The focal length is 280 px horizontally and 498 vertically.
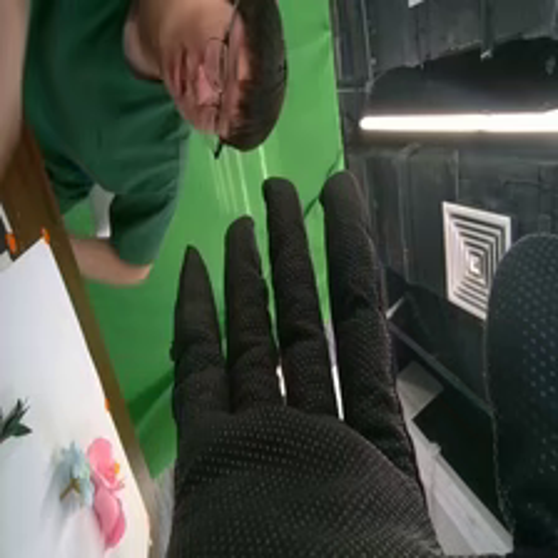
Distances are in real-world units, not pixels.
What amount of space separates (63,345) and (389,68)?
2.411 m

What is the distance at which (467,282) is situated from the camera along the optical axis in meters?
1.992

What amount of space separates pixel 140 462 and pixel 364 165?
8.676 feet

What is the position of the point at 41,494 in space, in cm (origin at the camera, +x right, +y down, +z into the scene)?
(-21.5, 10.9, 24.9)

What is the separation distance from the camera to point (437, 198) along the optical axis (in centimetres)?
210.6

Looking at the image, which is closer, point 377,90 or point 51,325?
point 51,325

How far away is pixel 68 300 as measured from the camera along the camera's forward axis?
0.367 m

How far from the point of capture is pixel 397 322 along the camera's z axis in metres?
3.187

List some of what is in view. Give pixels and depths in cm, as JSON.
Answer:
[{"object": "pink flower", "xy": [108, 504], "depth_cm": 32.3}, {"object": "blue flower", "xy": [78, 472], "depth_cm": 27.2}]

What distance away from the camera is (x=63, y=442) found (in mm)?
294

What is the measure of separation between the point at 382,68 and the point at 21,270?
2.477 metres

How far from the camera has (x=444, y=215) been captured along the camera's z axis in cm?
199.8

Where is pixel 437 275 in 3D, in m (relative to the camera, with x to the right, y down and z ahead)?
(1.251, -0.009, 2.254)

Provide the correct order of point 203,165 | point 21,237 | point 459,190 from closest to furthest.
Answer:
point 21,237
point 203,165
point 459,190

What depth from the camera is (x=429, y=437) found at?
2.747m

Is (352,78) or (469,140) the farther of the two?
(352,78)

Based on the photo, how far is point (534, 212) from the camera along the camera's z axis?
160.9 cm

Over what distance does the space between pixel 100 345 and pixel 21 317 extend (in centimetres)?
16.2
